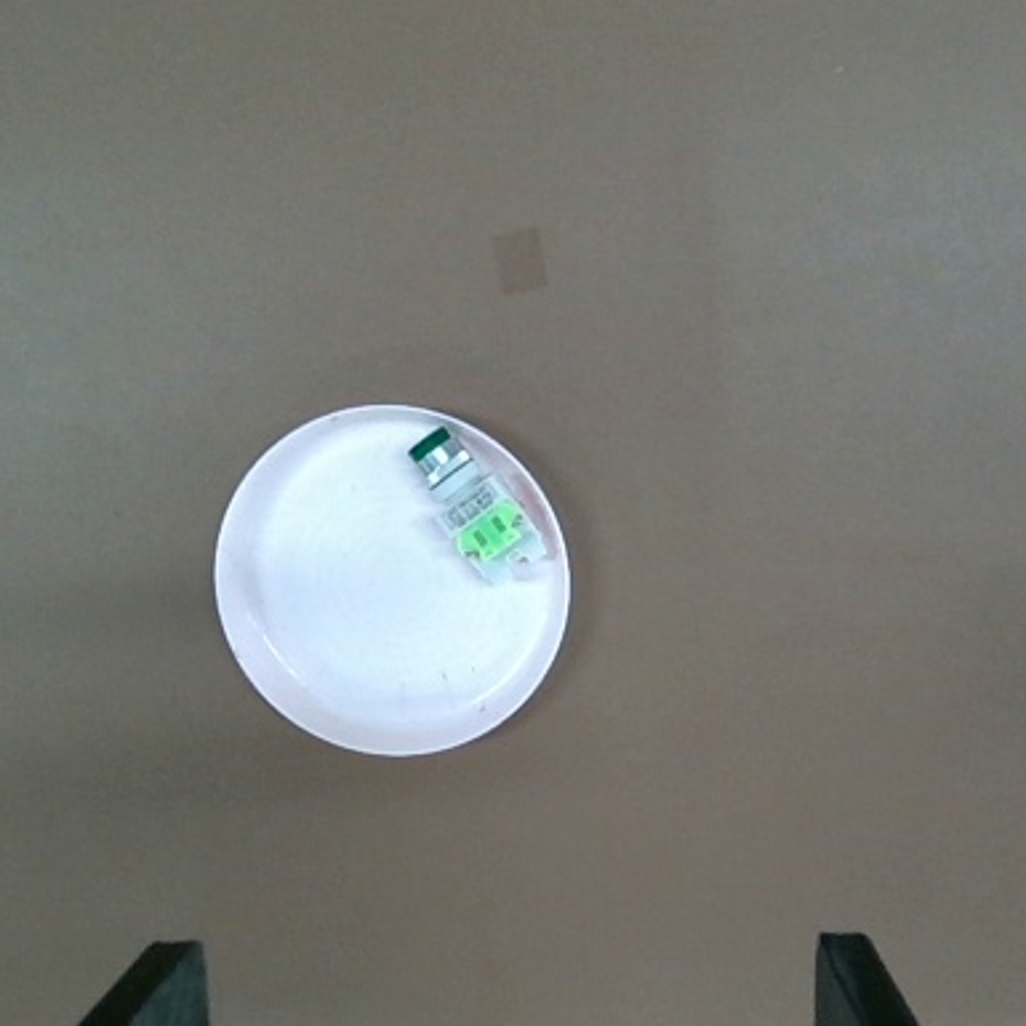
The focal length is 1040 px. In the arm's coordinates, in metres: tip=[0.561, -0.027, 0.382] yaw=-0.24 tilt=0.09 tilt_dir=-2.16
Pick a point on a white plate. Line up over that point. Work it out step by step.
White plate: at (353, 651)
Spot straight below the gripper: (588, 555)
Error right in the image: about -0.129 m
Error up in the image: about -0.051 m
Image right, in the arm's axes = (cos(yaw), sin(yaw)) = (cos(-0.24), sin(-0.24)) = (0.971, -0.238)
Image up, in the arm's axes = (-sin(yaw), cos(yaw)) = (0.238, 0.971)
Move = error right * image right + error up * image up = -0.129 * (0.971, -0.238) + (-0.051) * (0.238, 0.971) = (-0.137, -0.019) m
New position = tip + move = (0.561, -0.027) + (-0.137, -0.019) = (0.424, -0.046) m
Length of the move = sqrt((-0.137)^2 + (-0.019)^2) = 0.138 m
Lined up to begin with (within 0.02 m)? 0.138 >= 0.02, so no
